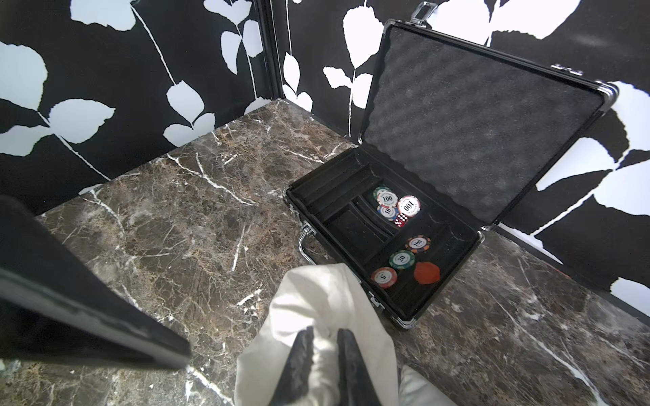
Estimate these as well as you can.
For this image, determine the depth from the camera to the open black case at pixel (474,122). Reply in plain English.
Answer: The image puts the open black case at pixel (474,122) at a depth of 32.9 cm.
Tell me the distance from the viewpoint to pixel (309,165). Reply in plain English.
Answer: The depth of pixel (309,165) is 52.2 cm.
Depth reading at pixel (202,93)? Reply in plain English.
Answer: Pixel (202,93) appears at a camera distance of 58.6 cm.
